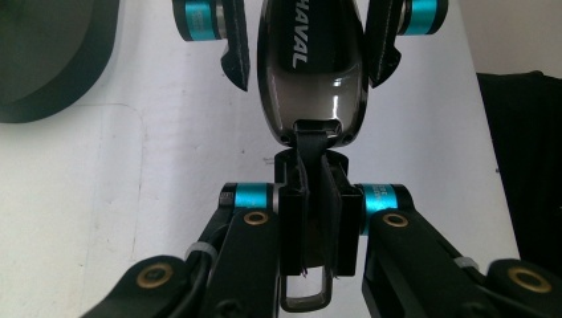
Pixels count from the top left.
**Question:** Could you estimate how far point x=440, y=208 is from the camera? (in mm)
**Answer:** 201

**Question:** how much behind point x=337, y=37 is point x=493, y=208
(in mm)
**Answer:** 99

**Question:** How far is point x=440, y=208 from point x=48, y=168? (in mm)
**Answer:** 303

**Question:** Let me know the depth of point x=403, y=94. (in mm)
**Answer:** 224

